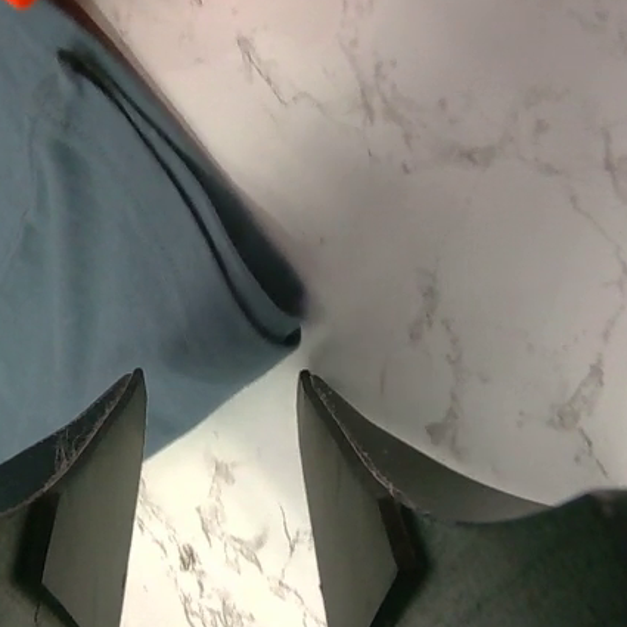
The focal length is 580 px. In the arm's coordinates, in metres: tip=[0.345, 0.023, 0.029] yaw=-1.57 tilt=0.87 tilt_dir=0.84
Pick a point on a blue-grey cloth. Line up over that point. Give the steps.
Blue-grey cloth: pixel (16, 235)
Going straight down, the gripper lands at: (255, 369)
Offset right in the image ~ -0.119 m
Offset up in the image ~ 0.022 m
Image right, in the arm's axes = (cos(yaw), sin(yaw)) = (cos(-1.57), sin(-1.57)) = (0.001, -1.000)
Image up, in the arm's axes = (-sin(yaw), cos(yaw)) = (1.000, 0.001)
Move = offset right * image right + offset up * image up = -0.119 * (0.001, -1.000) + 0.022 * (1.000, 0.001) = (0.022, 0.119) m
New position = tip + move = (0.345, 0.023) + (0.022, 0.119) = (0.367, 0.142) m
Length of the move = sqrt(0.022**2 + 0.119**2) = 0.121 m
Lined up already (within 0.02 m)? 0.121 >= 0.02, so no
